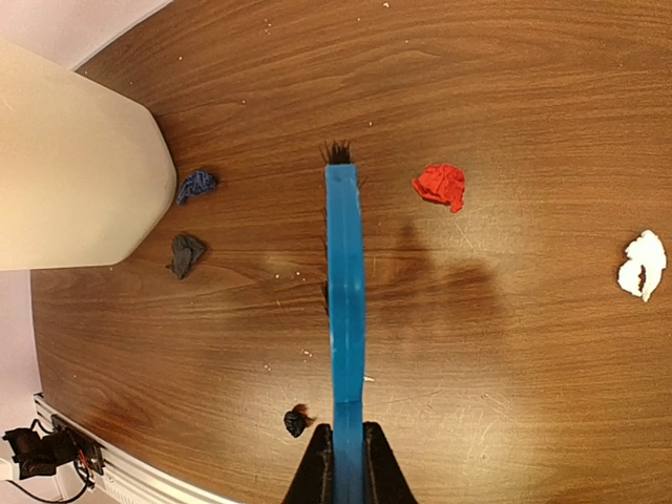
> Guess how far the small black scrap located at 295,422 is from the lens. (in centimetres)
30.6
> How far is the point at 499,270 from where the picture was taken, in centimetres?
26.0
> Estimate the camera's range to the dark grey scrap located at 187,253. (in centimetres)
35.9
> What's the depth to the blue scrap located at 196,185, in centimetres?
35.1
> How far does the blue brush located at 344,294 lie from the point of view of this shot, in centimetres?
7.6
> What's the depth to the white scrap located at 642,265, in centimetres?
20.8
